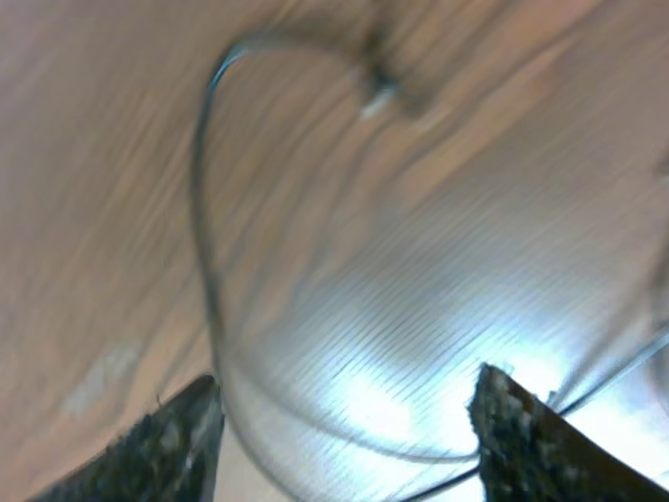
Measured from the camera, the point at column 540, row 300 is 25.8 cm away.
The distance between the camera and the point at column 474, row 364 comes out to 27.4 cm.
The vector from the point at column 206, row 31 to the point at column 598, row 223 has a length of 23.8 cm.
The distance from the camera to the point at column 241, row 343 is 29.1 cm.
